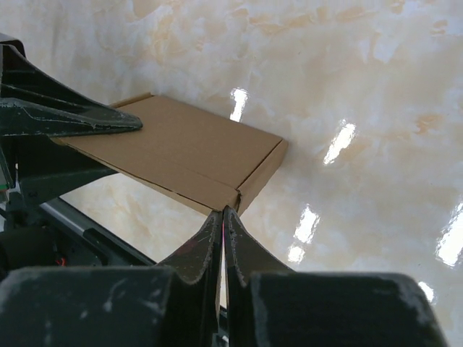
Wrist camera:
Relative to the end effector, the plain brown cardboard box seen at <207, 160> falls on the left.
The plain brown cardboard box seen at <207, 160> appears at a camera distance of 175 millimetres.
